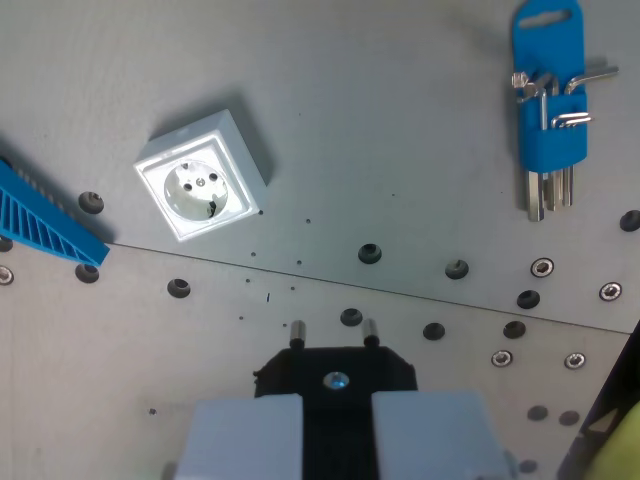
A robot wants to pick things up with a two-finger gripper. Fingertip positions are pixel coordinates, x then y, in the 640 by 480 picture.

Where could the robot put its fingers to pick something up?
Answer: [[173, 114], [232, 225]]

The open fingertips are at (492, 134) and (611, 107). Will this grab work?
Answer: Yes

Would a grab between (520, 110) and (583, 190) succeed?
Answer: No

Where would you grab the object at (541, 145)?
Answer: [[500, 148], [603, 115]]

